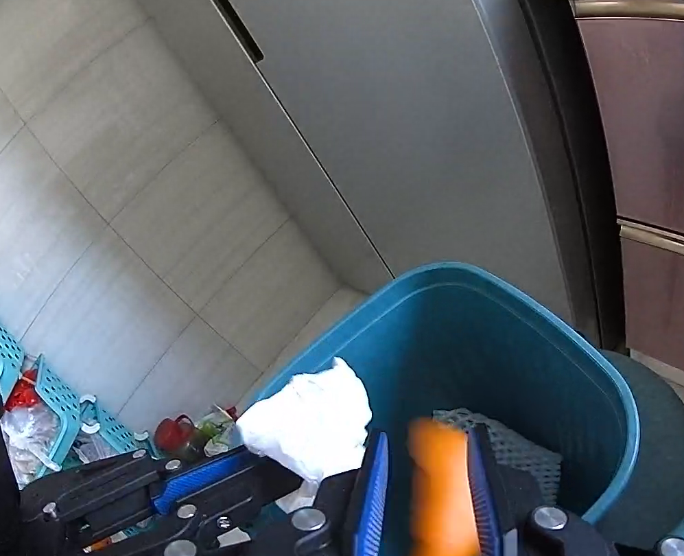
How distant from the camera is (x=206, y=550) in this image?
0.070 meters

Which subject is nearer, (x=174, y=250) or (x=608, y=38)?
(x=608, y=38)

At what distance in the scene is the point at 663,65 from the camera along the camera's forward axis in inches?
11.80

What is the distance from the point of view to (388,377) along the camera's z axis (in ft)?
0.975

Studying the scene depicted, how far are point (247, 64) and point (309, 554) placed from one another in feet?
2.894

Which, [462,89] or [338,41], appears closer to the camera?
[462,89]

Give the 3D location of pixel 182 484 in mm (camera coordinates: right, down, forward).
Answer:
(-67, 77, 145)

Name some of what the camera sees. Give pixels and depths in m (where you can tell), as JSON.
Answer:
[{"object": "blue trash bin", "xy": [557, 342], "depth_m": 0.184}, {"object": "orange peel", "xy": [436, 500]}, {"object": "white mesh net", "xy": [516, 446]}, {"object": "crumpled white tissue", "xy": [310, 424], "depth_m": 0.148}]

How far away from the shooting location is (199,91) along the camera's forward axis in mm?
1082

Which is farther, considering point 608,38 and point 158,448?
point 158,448

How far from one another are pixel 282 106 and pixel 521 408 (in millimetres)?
747

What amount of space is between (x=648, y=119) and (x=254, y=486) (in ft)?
1.668

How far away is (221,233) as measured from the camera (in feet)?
4.123

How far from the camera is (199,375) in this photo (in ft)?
4.317

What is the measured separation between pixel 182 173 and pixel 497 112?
3.165ft

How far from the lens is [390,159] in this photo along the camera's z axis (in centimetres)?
68.2

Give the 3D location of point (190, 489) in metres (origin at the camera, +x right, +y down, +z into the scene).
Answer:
(-0.064, 0.079, 0.145)

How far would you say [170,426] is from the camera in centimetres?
122.2
